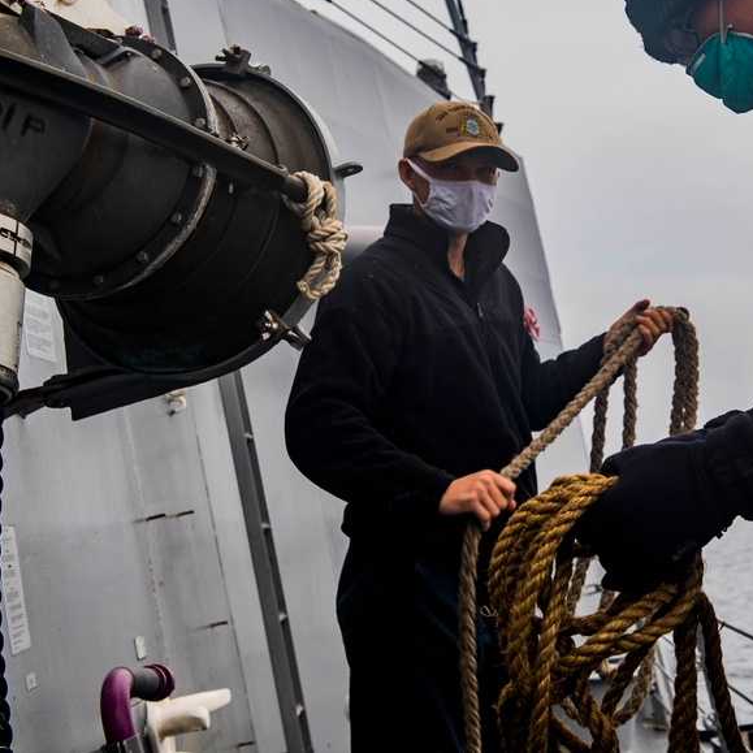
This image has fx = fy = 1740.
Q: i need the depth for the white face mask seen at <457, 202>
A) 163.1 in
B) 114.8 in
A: B) 114.8 in
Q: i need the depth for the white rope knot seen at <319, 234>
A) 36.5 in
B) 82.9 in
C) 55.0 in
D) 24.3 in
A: B) 82.9 in
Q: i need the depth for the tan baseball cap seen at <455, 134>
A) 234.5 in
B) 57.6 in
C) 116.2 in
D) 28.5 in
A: C) 116.2 in
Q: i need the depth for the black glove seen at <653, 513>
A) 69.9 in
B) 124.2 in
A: A) 69.9 in
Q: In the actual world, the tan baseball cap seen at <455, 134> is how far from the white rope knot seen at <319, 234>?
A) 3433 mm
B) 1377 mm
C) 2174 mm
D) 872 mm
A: D) 872 mm
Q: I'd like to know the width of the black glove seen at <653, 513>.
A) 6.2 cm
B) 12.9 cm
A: B) 12.9 cm
